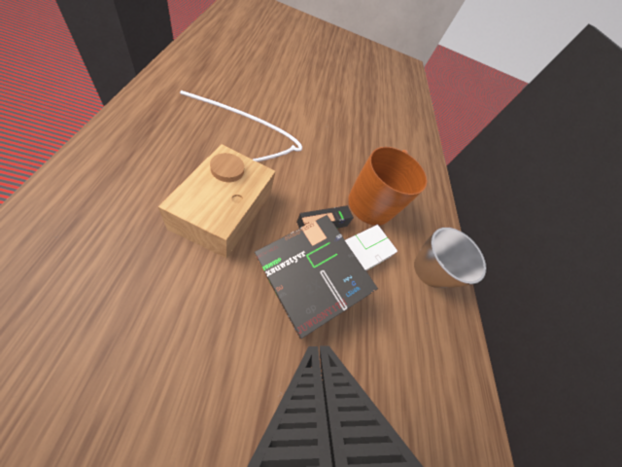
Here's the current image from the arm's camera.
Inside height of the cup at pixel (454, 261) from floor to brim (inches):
2
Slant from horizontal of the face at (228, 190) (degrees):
1
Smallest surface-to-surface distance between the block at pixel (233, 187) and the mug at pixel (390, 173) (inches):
4
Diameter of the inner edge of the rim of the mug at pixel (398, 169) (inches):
3
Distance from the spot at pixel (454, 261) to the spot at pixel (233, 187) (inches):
11
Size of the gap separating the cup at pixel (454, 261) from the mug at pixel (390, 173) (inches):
2
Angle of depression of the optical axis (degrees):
56
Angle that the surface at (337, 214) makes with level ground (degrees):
1
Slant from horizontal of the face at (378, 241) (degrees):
0
